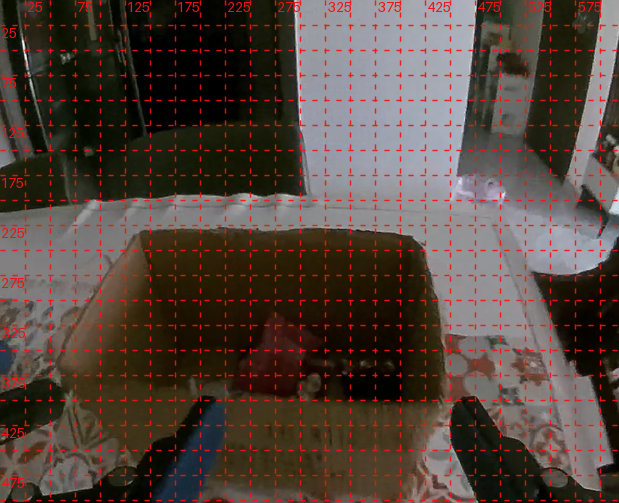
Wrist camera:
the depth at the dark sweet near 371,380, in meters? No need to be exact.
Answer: Estimated at 0.33 metres.
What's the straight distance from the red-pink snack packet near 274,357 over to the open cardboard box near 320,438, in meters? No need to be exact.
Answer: 0.14 metres
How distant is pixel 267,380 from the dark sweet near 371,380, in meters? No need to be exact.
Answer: Around 0.10 metres, point to point.
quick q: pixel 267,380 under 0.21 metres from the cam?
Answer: no
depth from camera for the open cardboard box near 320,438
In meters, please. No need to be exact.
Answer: Roughly 0.18 metres.
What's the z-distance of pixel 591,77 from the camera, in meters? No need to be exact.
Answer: Looks like 1.76 metres.
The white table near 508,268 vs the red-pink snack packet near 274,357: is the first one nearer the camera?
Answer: no
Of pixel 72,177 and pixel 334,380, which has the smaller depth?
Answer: Pixel 334,380 is closer.
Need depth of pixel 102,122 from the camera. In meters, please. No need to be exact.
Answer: The camera is 1.55 metres from pixel 102,122.
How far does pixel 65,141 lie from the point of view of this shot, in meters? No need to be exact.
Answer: 1.62 metres from the camera.
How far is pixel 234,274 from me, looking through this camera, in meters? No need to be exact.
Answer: Roughly 0.31 metres from the viewpoint.
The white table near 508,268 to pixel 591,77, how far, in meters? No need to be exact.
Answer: About 2.34 metres, straight-line.
